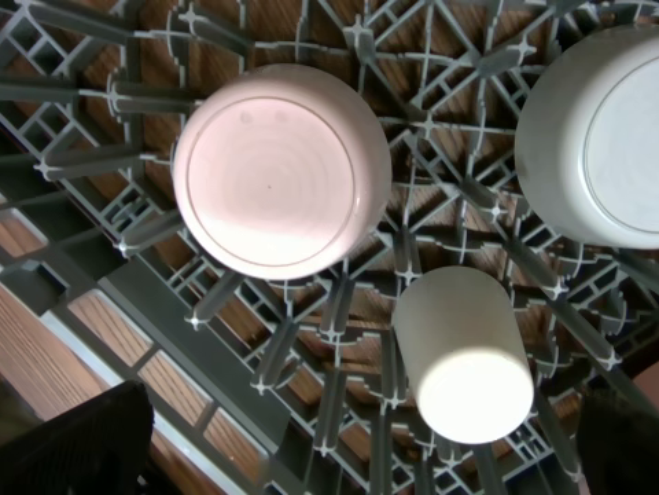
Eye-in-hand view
What is the true 3D distance from pixel x=522, y=91 to pixel x=287, y=48? No need to be exact. 14 cm
how much further back is pixel x=54, y=360 compared to pixel x=287, y=48
No need to be exact. 11 cm
How far from the camera would you say pixel x=360, y=22 is? No need to be exact. 25 cm
Is pixel x=529, y=183 at a shallower depth than pixel x=523, y=224? (yes/no) yes
